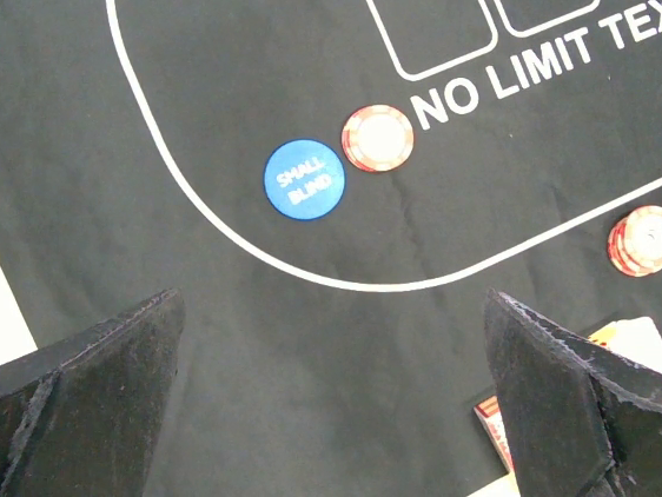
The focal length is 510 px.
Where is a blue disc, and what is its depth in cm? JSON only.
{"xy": [305, 172], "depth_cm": 30.7}
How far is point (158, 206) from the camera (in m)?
0.300
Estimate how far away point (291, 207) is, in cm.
30.5
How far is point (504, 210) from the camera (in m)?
0.325
